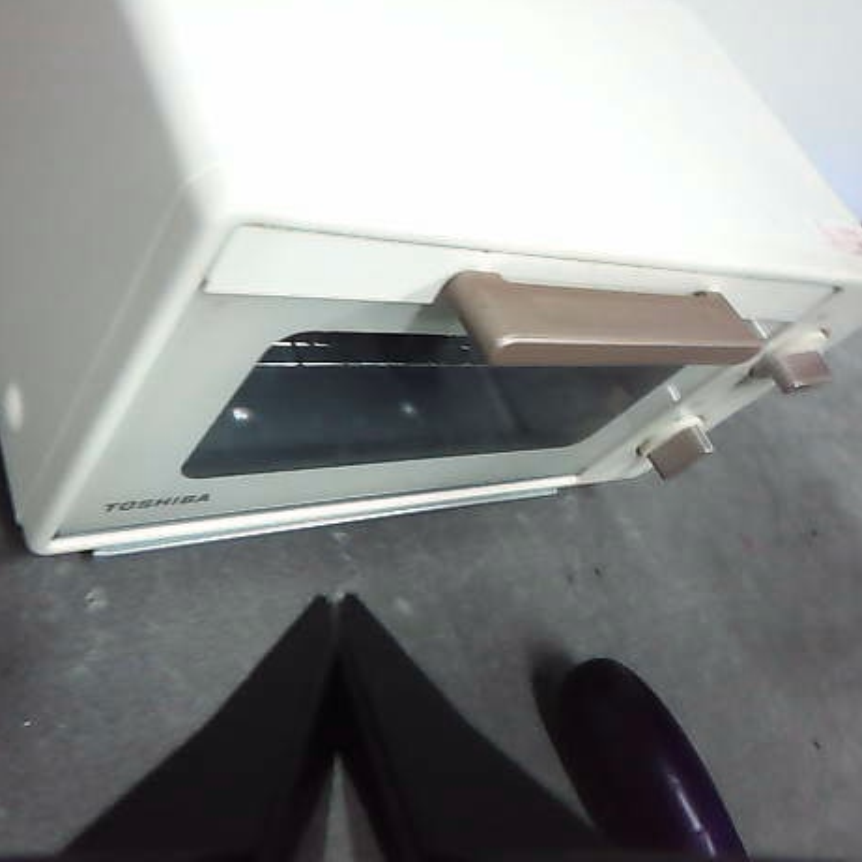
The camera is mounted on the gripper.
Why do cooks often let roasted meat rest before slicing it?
Resting helps the meat hold on to its juices when it is cut.
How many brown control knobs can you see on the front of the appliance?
There are two brown knobs.
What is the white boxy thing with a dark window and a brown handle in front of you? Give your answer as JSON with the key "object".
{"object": "toaster oven"}
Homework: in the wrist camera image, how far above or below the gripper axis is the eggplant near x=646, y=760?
I'd say 19.4 cm down.
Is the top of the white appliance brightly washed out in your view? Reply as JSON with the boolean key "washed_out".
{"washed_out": true}
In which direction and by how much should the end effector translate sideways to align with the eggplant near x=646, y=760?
Roughly 13.0 cm to the right.
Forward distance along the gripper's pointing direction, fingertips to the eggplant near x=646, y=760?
Approximately 18.4 cm.
